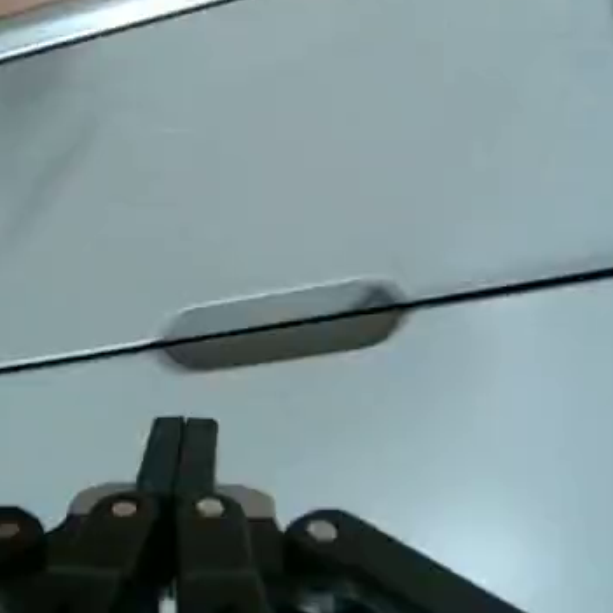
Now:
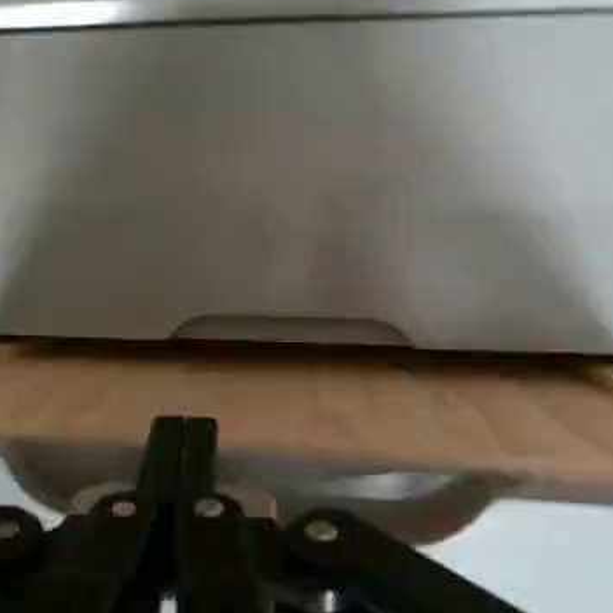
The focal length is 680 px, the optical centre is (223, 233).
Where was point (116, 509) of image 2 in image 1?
on the gripper
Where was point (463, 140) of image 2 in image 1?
[417, 79]
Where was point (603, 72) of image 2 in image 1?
out of view
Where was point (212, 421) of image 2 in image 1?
on the gripper
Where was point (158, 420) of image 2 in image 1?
on the gripper
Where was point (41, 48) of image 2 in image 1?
out of view
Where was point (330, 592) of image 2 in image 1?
on the gripper
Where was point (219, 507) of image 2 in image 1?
on the gripper
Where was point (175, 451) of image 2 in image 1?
on the gripper
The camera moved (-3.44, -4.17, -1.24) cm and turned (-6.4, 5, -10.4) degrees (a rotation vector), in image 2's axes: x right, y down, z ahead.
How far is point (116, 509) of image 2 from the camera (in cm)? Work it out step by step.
In image 1: it moves with the camera, so can't triangulate
Depth by eye ≈ 10.8 cm
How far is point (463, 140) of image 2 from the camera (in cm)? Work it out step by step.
In image 1: (417, 79)
Lens distortion: small
Without the rotation = (417, 79) rotated by (6.4, -5, 10.4) degrees = (391, 35)
Shift in y = 35 - 140 = -105 px
Pixels from centre = 35 - 233 = -198 px
Depth = (focal length × move down - pixels from centre × move ahead) / shift = (680 × (-4.17) - (-198) × (-1.24)) / (-105) = (-2835.6 - 245.52) / (-105) = -3081.12 / (-105) = 29.3 cm
